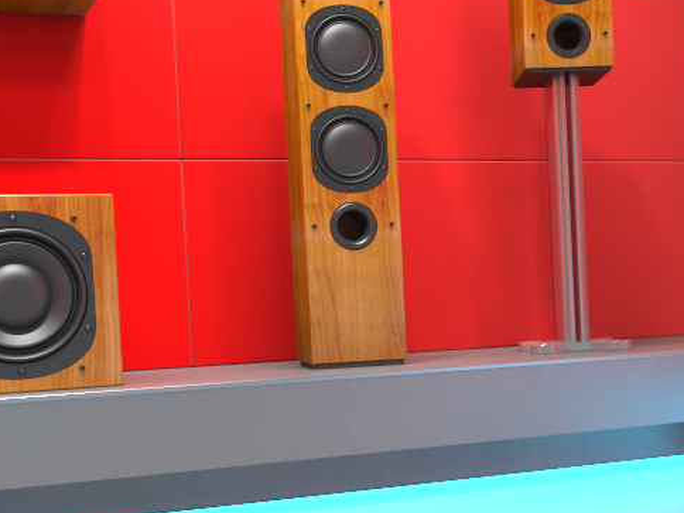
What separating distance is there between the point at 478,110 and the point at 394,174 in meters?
0.76

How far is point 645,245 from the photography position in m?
3.51

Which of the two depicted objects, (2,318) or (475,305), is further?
(475,305)

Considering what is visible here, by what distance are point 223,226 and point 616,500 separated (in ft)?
4.19

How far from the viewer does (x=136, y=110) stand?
3.05 meters

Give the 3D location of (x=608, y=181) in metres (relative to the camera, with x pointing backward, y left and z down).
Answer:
(-3.48, -0.74, -0.21)

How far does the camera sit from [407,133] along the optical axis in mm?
3277

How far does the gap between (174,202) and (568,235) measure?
0.94 m

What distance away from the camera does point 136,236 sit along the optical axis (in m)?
3.03

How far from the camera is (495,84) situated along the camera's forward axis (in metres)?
3.37

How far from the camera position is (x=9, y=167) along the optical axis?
116 inches

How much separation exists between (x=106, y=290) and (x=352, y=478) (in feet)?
2.05

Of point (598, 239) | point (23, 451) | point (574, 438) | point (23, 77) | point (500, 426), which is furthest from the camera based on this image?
point (598, 239)

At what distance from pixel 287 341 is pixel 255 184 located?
40cm

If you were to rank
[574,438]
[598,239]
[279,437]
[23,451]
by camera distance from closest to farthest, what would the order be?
1. [23,451]
2. [279,437]
3. [574,438]
4. [598,239]

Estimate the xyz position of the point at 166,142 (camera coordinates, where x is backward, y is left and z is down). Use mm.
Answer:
(-3064, 417, -271)

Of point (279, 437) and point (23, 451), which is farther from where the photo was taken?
point (279, 437)

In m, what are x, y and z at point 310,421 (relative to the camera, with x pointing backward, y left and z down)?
(-2.32, 0.06, 0.31)

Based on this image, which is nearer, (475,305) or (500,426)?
(500,426)

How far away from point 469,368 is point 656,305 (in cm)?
126

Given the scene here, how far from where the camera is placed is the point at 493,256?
3.34 m

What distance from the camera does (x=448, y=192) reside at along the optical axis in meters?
3.31

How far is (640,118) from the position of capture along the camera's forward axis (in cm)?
352
